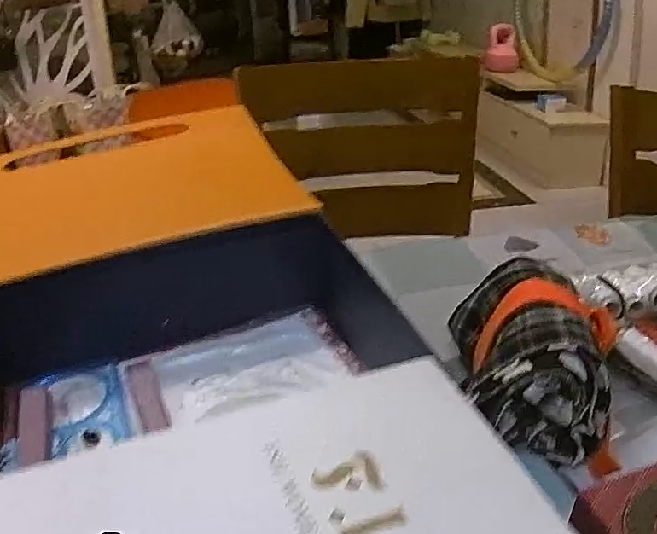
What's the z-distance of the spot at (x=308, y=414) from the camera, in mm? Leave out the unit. 271
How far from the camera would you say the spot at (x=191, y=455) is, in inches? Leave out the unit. 10
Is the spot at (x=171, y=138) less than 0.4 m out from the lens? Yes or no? no
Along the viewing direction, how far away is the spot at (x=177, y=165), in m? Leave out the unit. 0.64
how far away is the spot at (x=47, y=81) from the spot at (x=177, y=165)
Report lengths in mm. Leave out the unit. 1995
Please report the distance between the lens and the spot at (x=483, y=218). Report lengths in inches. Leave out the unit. 99
